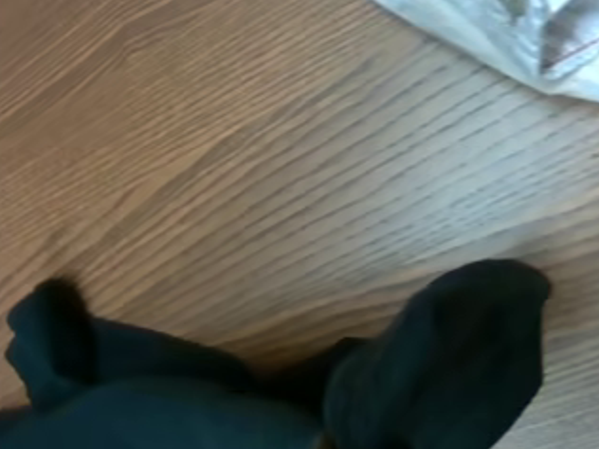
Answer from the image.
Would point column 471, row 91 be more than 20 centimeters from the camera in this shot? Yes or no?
yes
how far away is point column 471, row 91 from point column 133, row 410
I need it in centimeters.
About 29.4 centimeters, straight-line.
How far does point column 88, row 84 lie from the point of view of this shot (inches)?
I'd estimate 17.9 inches.
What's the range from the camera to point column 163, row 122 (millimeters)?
About 430 millimeters.
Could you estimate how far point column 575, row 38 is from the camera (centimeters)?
I'd estimate 26.9 centimeters.
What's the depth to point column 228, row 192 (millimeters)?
Looks like 413 millimeters.
